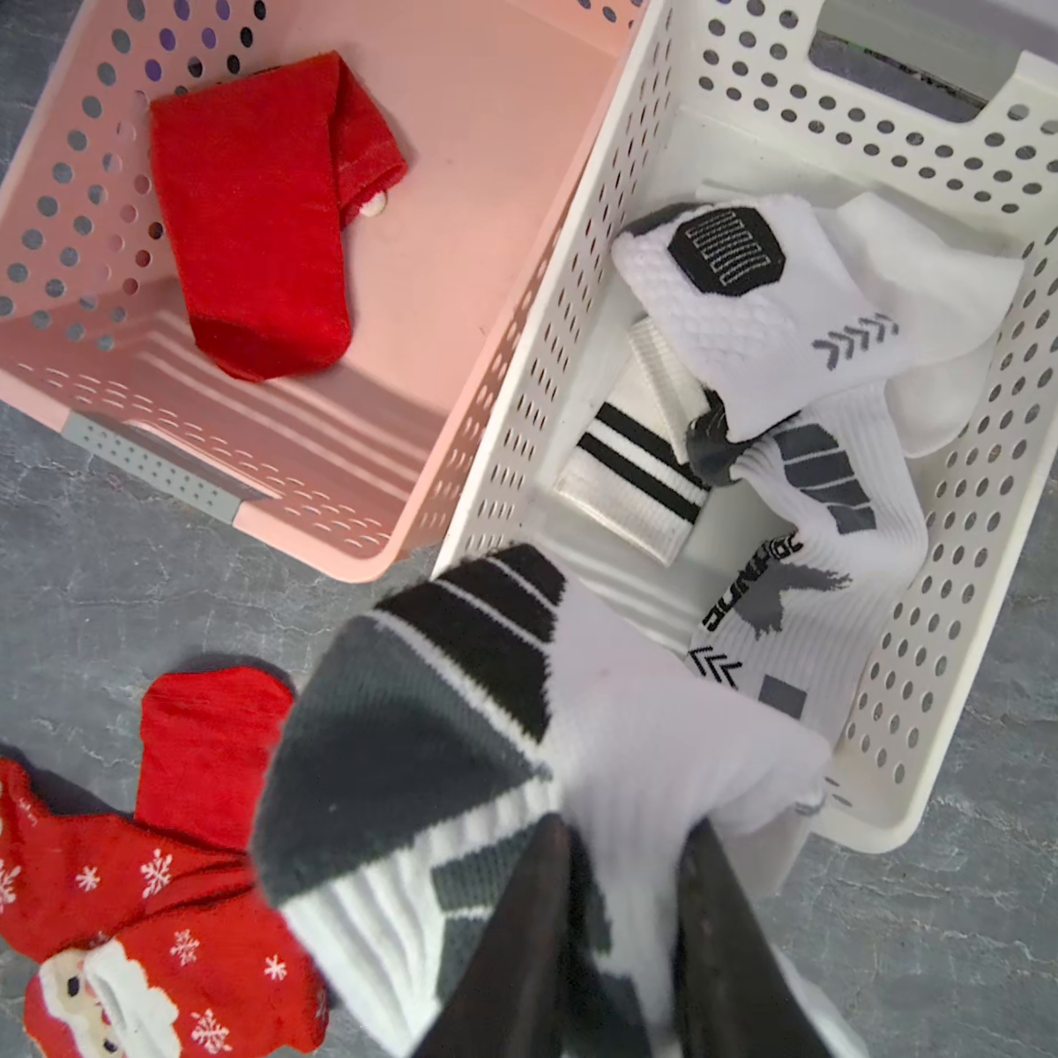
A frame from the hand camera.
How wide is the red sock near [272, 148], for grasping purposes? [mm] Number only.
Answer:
96
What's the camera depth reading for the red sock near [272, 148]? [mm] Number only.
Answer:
293
